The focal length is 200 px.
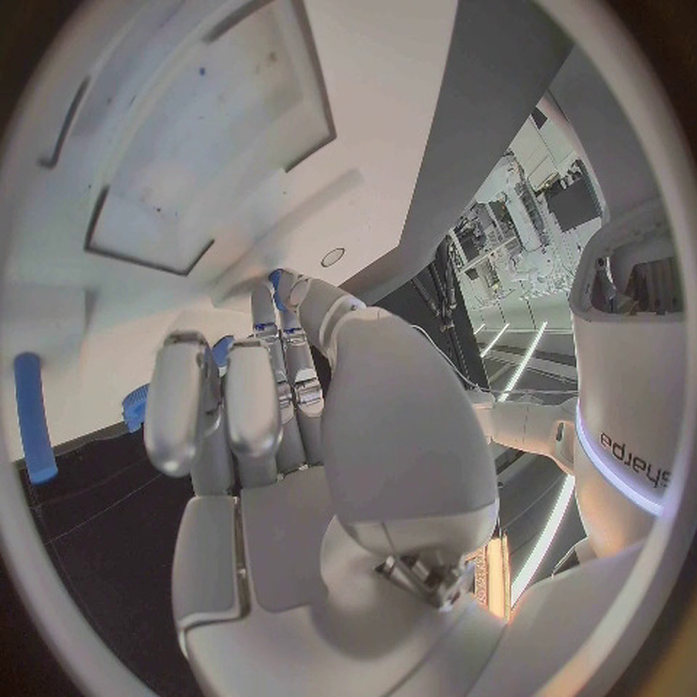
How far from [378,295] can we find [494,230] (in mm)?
3396

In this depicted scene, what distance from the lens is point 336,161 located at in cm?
7.4

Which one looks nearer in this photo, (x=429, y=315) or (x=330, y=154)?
(x=330, y=154)

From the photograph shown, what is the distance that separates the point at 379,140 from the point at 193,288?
113 millimetres

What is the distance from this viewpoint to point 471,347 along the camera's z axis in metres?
1.263

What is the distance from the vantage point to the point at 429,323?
65.8 centimetres

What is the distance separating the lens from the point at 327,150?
0.216 feet

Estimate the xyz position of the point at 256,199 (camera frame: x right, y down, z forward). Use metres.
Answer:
(-0.034, -0.048, 0.066)

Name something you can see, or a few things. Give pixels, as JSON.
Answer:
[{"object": "blue peg", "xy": [29, 414]}, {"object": "board", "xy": [174, 131]}]

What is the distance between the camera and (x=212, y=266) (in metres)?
0.083

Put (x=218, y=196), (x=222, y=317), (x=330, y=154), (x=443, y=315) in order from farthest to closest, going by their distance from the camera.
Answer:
(x=443, y=315) > (x=222, y=317) > (x=330, y=154) > (x=218, y=196)

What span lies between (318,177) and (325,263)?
0.085 metres

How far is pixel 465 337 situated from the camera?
1.267 meters

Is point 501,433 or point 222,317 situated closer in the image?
point 222,317

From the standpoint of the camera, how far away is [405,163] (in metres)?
0.098

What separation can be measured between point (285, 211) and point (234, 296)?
6.3 cm

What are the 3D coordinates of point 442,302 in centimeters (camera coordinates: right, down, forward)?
(36.6, -13.2, 64.9)

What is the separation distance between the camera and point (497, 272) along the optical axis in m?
2.702
